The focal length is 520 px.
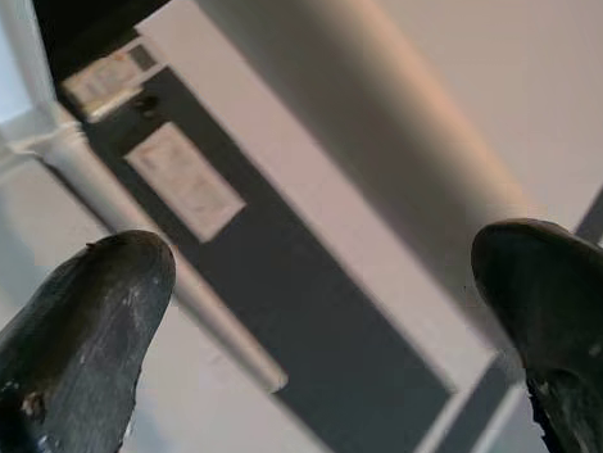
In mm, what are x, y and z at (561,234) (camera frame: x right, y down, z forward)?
(41, 1, 84)

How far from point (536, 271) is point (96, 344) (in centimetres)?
6.7

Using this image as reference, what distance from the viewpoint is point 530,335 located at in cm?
8.6

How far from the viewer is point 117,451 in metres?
0.080

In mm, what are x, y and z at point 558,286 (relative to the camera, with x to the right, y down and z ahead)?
(38, 9, 78)

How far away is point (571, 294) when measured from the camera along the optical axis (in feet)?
0.249

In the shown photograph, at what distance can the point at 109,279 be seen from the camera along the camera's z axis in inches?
2.93

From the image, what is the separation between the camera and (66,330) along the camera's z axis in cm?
6.4

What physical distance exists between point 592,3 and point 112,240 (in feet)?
3.156

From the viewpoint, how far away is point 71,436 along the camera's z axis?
0.063 meters

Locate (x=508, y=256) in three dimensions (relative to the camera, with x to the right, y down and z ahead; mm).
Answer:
(36, 5, 92)

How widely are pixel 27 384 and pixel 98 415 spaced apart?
1.5 centimetres

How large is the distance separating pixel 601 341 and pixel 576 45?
0.891 m

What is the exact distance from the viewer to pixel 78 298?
6.9 centimetres

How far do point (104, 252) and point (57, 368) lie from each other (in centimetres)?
2.3

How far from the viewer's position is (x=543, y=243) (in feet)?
0.273

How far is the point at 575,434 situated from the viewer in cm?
7.5
